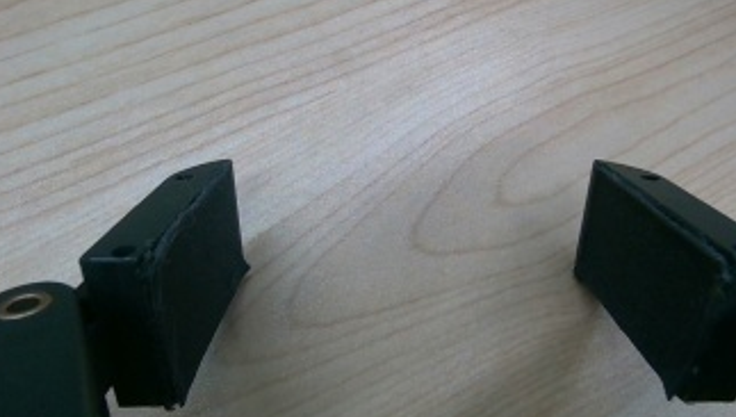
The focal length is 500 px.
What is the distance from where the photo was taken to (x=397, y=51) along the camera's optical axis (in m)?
0.127

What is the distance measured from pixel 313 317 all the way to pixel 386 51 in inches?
2.76

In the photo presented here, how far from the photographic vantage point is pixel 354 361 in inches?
3.71

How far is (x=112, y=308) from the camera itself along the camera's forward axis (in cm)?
6.5

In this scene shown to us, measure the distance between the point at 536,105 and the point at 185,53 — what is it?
0.292 feet

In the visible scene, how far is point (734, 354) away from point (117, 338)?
8.3 cm

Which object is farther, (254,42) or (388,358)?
(254,42)

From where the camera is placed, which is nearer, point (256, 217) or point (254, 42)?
point (256, 217)

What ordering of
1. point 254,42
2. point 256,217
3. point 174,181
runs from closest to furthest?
1. point 174,181
2. point 256,217
3. point 254,42

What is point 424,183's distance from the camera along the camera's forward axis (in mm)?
111

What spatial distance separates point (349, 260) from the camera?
0.103 m

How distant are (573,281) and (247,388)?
0.223ft

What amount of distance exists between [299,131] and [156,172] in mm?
33

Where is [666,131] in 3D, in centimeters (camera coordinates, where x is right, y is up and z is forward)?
(7.2, 1.9, 11.6)

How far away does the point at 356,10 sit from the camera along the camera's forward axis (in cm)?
13.3

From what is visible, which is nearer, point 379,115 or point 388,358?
point 388,358

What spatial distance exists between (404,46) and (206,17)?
0.174ft

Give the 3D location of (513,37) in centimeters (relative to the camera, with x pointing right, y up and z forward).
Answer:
(3.8, 4.5, 12.9)

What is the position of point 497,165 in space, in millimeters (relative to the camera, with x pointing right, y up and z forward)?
(30, 10, 113)

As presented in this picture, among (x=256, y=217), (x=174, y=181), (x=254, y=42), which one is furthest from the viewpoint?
(x=254, y=42)

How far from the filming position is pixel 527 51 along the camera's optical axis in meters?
0.127

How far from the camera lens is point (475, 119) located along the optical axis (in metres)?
0.118

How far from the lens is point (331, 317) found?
0.098 m
